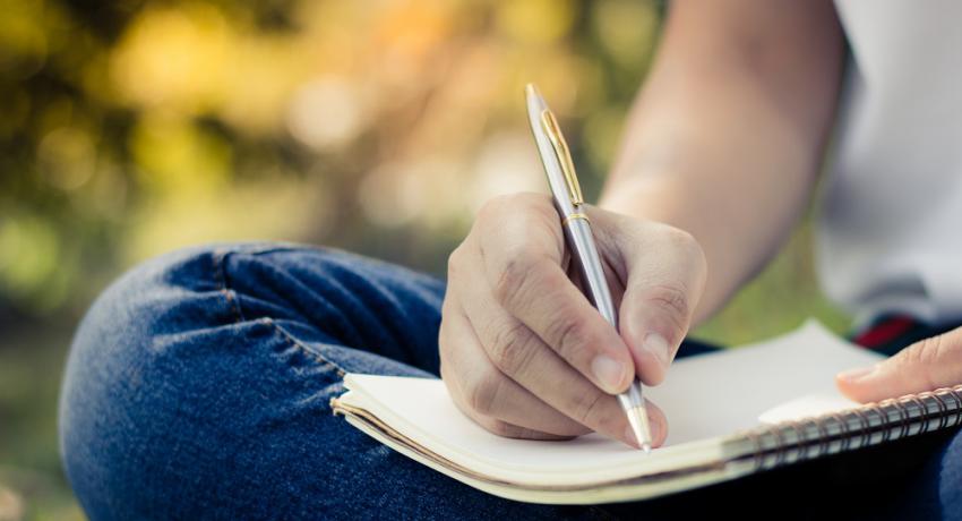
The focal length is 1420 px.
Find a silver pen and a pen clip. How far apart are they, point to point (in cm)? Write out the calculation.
Silver pen: pixel (582, 240), depth ≈ 46.2 cm
Pen clip: pixel (563, 156), depth ≈ 49.6 cm
Gap across the image ≈ 3.0 cm
Depth gap = 49.6 - 46.2 = 3.4 cm
Straight-line distance = √(gap across the image² + depth gap²) = √(3.0² + 3.4²) = 4.5 cm
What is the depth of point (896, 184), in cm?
65.0
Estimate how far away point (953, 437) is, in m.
0.432
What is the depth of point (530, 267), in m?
0.434
